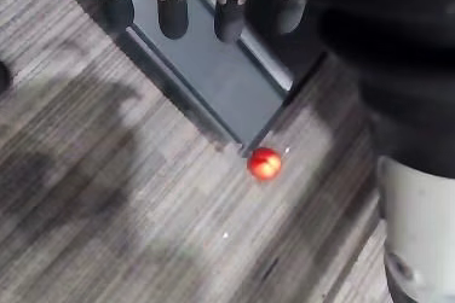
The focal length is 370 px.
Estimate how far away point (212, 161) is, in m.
0.70
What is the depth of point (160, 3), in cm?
16.2
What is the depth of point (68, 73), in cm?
57.5
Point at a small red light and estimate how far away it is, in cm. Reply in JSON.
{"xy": [264, 163], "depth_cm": 71.4}
